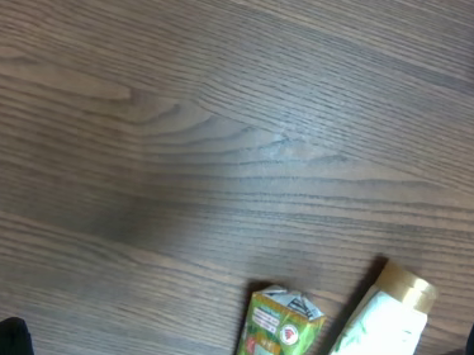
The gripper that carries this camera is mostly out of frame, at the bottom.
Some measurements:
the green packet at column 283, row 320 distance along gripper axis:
7 in
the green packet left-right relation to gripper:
Right
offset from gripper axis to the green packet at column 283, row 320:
Right: 1 in, then down: 6 in
